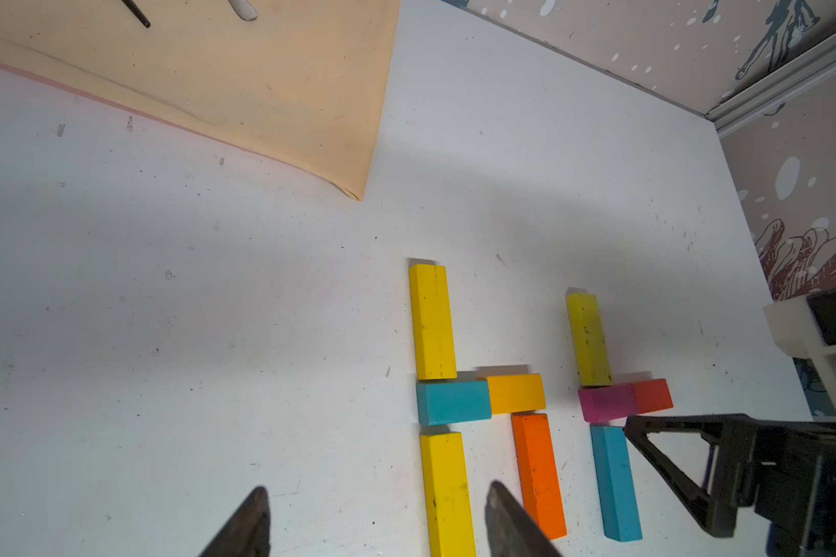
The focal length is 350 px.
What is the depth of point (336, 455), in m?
0.244
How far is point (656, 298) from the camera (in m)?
0.435
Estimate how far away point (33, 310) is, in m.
0.202
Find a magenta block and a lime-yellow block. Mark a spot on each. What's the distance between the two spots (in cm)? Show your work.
Magenta block: at (608, 403), depth ≈ 33.6 cm
Lime-yellow block: at (444, 464), depth ≈ 25.6 cm
Difference across the image ≈ 17.7 cm
Depth difference = 33.6 - 25.6 = 8.0 cm
Total distance = √(difference across the image² + depth difference²) = √(17.7² + 8.0²) = 19.4 cm
